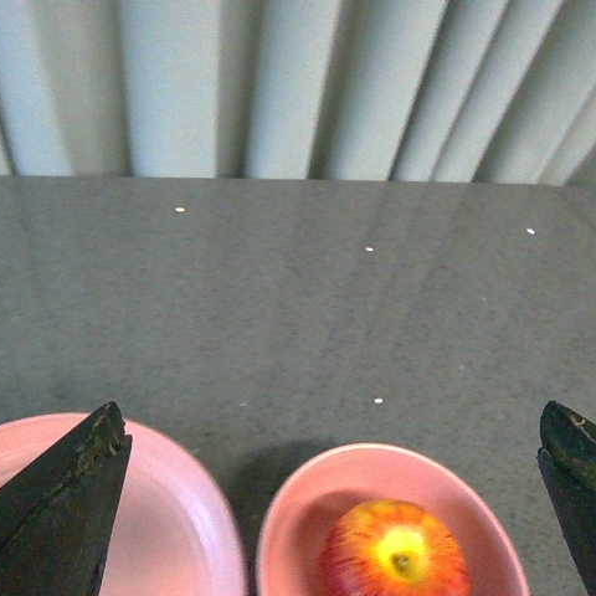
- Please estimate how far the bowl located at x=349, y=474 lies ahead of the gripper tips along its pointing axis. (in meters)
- 0.123 meters
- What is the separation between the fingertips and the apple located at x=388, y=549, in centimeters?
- 17.4 centimeters
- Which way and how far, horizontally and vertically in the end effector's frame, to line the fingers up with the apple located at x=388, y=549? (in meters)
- 0.044 meters right and 0.153 meters down
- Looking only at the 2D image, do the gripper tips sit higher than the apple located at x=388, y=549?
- Yes
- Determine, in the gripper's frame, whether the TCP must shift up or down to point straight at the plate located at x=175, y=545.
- Down
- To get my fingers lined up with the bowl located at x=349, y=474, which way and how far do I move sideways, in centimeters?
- 3.2 centimeters right
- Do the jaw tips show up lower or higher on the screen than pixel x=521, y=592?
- Higher
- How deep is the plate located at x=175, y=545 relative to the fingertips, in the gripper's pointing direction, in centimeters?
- 9.3 centimeters
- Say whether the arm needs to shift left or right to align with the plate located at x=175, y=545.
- Left
